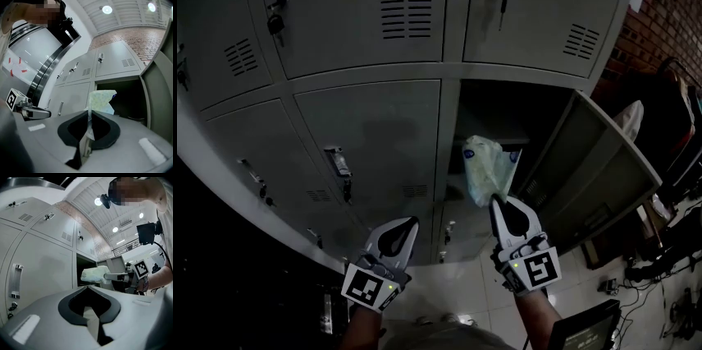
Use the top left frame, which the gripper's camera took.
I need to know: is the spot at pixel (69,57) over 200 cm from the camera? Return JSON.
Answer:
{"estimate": false}
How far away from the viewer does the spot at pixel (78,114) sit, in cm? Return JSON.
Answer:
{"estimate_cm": 8.8}
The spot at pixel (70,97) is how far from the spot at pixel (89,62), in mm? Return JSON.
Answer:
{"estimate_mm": 332}
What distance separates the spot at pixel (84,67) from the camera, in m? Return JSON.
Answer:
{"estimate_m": 0.437}
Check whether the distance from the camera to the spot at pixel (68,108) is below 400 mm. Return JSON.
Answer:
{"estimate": true}
